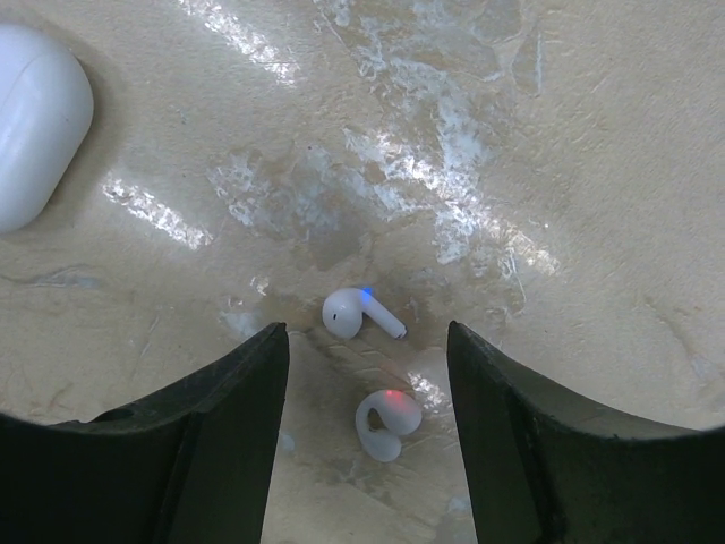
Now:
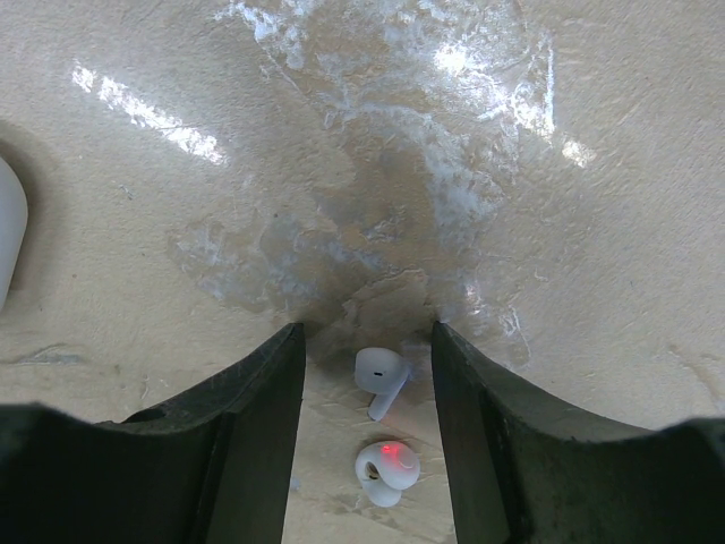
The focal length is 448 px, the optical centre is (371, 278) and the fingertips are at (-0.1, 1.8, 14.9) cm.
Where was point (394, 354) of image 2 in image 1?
[402, 293]
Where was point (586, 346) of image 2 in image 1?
[574, 294]
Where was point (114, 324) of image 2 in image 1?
[141, 246]
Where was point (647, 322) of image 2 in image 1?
[625, 273]
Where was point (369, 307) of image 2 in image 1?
[383, 242]
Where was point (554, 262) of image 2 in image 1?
[544, 208]
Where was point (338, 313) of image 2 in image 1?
[354, 246]
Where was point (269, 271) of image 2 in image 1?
[296, 200]
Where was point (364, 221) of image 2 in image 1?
[385, 158]
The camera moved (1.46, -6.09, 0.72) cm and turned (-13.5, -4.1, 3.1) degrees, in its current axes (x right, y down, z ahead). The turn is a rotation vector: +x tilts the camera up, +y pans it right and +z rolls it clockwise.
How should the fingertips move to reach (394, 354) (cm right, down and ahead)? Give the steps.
In image 1: (402, 293)
Lens distortion: small
Corrected for the turn = (402, 293) rotated by (13.5, 4.1, -3.1) degrees = (433, 183)
Disparity in y = 183 - 354 = -171 px
Pixels from centre = 183 - 278 = -95 px
Depth = (focal length * move down - pixels from centre * move ahead) / disparity = (448 * (-6.09) - (-95) * 0.72) / (-171) = (-2728.32 - (-68.4)) / (-171) = -2659.92 / (-171) = 15.6 cm
Right of the camera = (x - centre x) * depth / focal length = (394 - 371) * 15.6 / 448 = 0.8 cm
Down from the camera = (y - centre y) * depth / focal length = (354 - 278) * 15.6 / 448 = 2.6 cm
Offset = (right, down, depth) - fingertips = (0.8, 2.6, 15.6) - (-0.1, 1.8, 14.9) = (0.9, 0.8, 0.7) cm
Between the fingers? maybe
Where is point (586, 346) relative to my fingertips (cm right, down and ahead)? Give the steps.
In image 1: (574, 294)
Lens distortion: small
Corrected for the turn = (574, 294) rotated by (13.5, 4.1, -3.1) degrees = (617, 173)
Disparity in y = 173 - 346 = -173 px
Pixels from centre = 173 - 278 = -105 px
Depth = (focal length * move down - pixels from centre * move ahead) / disparity = (448 * (-6.09) - (-105) * 0.72) / (-173) = (-2728.32 - (-75.6)) / (-173) = -2652.72 / (-173) = 15.3 cm
Right of the camera = (x - centre x) * depth / focal length = (586 - 371) * 15.3 / 448 = 7.3 cm
Down from the camera = (y - centre y) * depth / focal length = (346 - 278) * 15.3 / 448 = 2.3 cm
Offset = (right, down, depth) - fingertips = (7.3, 2.3, 15.3) - (-0.1, 1.8, 14.9) = (7.4, 0.5, 0.4) cm
Between the fingers? no
